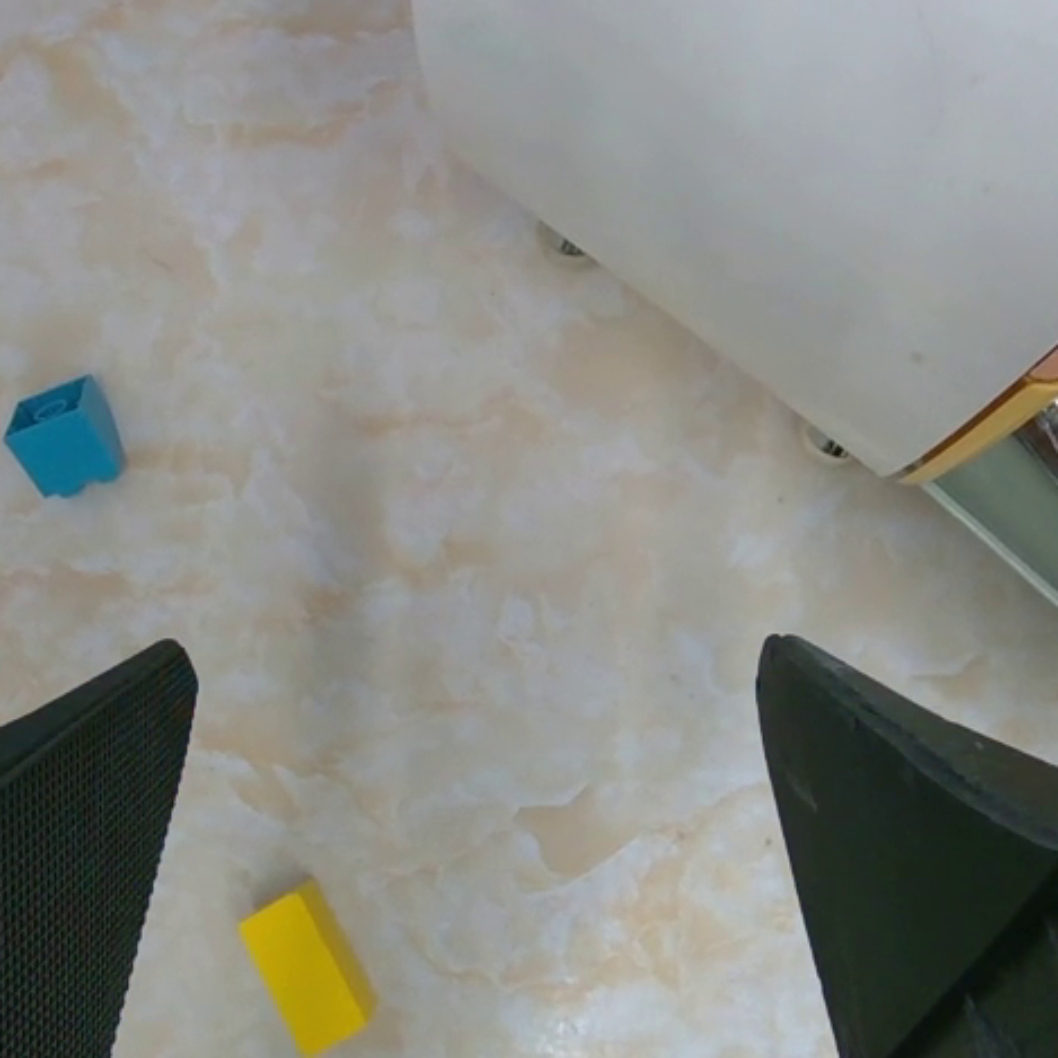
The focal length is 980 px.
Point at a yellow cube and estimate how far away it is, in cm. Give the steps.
Position in the image: (307, 968)
Endpoints: (269, 990), (347, 949)
Span in pixels = sqrt((347 - 269)^2 + (990 - 949)^2) = 88 px
Actual span: about 2.9 cm
Depth = focal length * actual span / span in pixels = 980 * 2.9 / 88 = 32.3 cm
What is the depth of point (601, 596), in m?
0.36
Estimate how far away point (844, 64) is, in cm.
17.1
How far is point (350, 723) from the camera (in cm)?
36.3
